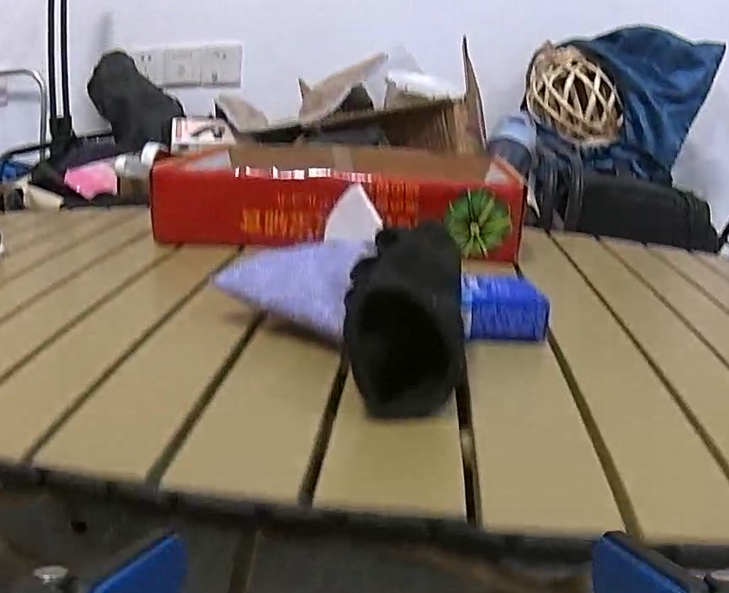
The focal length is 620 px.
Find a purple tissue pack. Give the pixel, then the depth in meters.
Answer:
[299, 288], 0.344 meters

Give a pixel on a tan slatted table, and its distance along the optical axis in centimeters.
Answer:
(726, 388), 31.4 centimeters

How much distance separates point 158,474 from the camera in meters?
0.220

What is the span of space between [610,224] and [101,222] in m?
0.682

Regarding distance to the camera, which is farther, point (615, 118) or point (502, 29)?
point (502, 29)

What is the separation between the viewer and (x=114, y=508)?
0.211 m

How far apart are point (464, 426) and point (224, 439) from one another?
0.105m

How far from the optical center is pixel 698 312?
17.51 inches

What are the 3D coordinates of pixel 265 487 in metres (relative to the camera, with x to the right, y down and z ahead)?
(-0.036, 0.068, 0.214)

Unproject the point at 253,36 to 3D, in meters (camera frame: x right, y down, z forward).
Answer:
(-0.234, -0.552, 1.218)

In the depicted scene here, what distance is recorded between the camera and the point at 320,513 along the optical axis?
0.201 meters

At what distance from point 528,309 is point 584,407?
8.2cm

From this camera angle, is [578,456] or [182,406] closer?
[578,456]

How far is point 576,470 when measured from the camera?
232mm

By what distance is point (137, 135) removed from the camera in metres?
1.145

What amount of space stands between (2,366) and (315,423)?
185mm

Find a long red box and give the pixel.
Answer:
(324, 200)

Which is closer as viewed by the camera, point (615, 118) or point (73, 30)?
point (615, 118)

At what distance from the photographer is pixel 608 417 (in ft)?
0.900

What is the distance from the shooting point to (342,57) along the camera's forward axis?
3.990 ft

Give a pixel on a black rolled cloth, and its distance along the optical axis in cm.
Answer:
[408, 330], 26.3 cm
